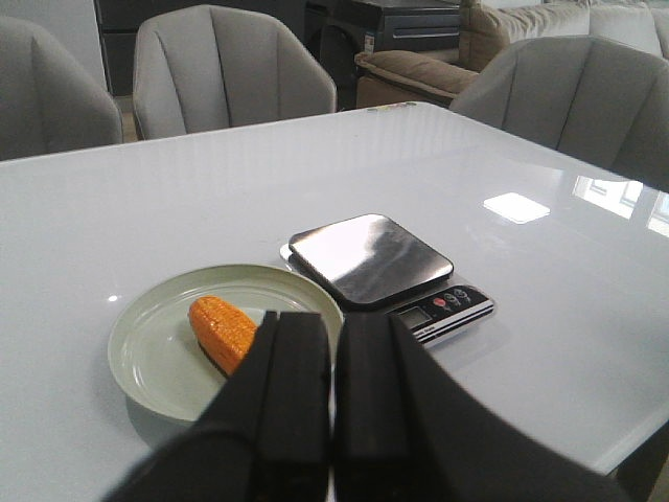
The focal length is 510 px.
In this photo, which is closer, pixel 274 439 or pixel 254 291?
pixel 274 439

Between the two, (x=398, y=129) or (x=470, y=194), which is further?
(x=398, y=129)

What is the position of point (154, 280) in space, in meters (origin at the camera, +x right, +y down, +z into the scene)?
(-0.192, 0.056, 0.546)

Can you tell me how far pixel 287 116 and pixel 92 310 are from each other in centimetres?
88.4

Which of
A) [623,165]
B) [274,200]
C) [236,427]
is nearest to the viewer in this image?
[236,427]

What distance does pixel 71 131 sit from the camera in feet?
3.371

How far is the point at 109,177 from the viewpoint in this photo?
76.1 centimetres

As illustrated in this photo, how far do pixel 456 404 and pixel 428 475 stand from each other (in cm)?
1.3

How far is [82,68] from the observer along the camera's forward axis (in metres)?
1.031

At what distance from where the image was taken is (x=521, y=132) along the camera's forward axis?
118.6 centimetres

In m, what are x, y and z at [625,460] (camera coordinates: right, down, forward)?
(0.222, 0.178, 0.395)

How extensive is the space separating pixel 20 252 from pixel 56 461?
0.305 metres

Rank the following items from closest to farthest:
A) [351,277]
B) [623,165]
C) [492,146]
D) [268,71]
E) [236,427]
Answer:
[236,427], [351,277], [492,146], [623,165], [268,71]

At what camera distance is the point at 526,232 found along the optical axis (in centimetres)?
68.5

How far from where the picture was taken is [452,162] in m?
0.886

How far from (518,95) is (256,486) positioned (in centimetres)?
122.0

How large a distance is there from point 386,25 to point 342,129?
4.134 feet

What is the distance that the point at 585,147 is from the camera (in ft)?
3.759

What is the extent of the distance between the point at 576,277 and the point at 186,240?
46.3 centimetres

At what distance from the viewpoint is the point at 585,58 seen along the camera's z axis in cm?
111.1

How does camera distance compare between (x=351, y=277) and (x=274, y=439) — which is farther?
(x=351, y=277)

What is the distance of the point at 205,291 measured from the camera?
0.512 meters

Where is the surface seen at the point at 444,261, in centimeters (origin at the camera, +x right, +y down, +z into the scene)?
(11.6, 3.6, 54.3)
